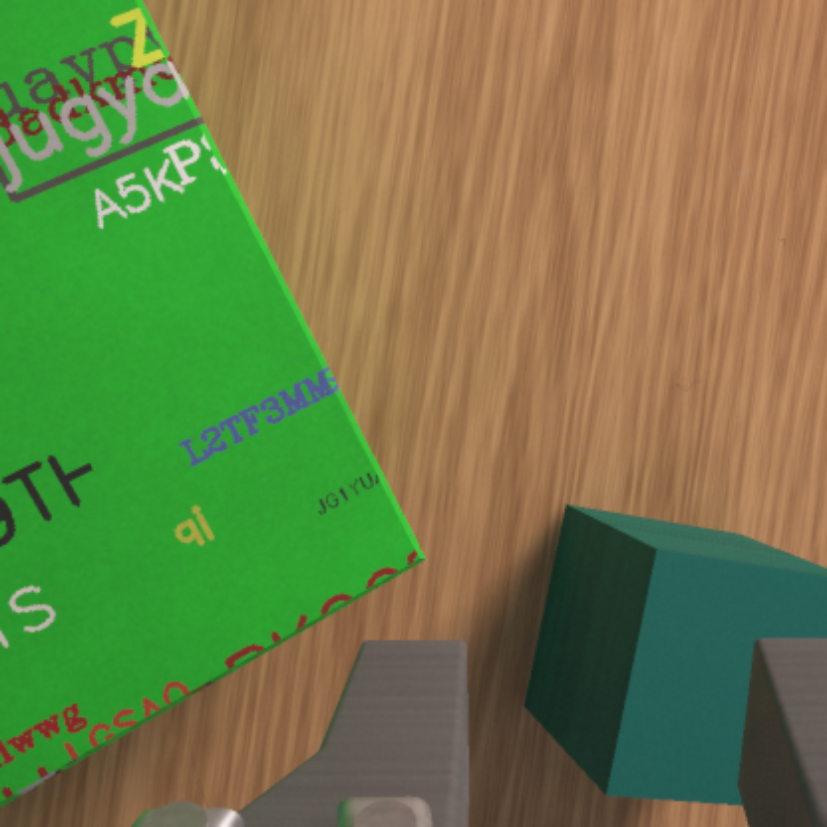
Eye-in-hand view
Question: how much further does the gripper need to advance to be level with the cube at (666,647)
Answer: About 0.048 m.

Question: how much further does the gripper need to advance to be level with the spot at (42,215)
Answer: About 0.037 m.

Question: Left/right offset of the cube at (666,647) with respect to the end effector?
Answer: Right by 0.014 m.

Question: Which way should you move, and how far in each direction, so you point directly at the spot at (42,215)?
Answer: Left by 0.062 m / up by 0.040 m.

